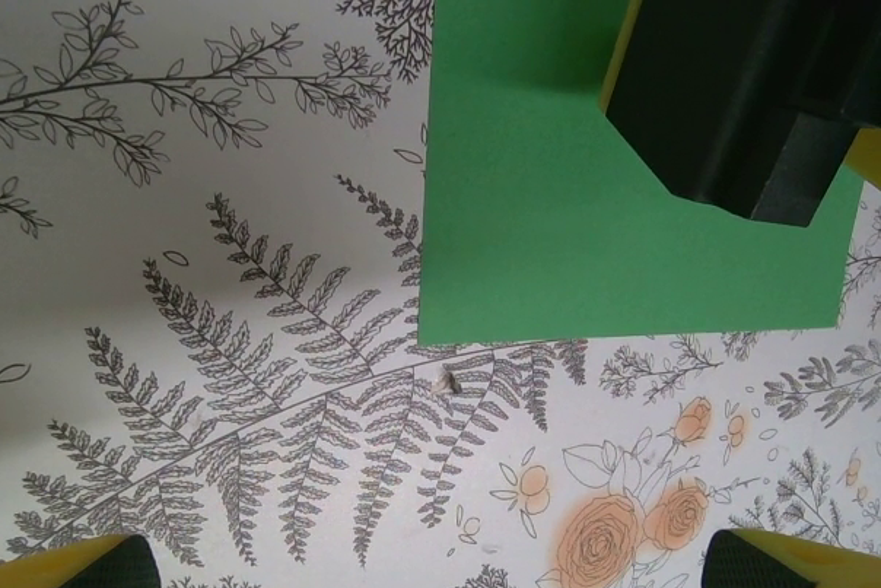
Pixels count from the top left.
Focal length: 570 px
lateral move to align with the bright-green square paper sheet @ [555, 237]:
Right by 37 mm
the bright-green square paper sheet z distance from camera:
164 mm
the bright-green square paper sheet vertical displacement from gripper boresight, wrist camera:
Up by 30 mm
